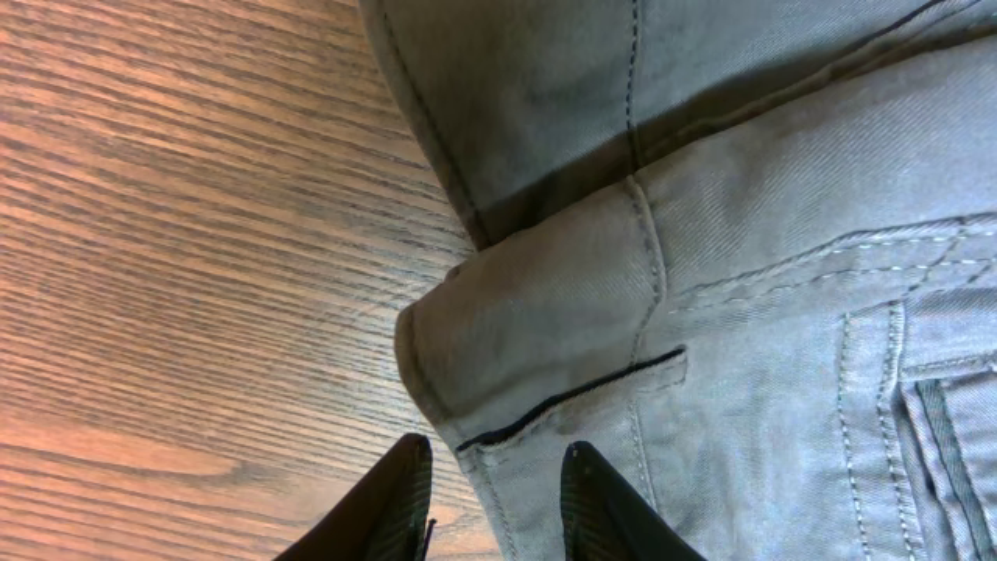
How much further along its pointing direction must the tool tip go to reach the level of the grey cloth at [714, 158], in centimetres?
~3.2 cm
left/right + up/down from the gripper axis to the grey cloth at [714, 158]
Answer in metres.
0.044 m right, 0.050 m up
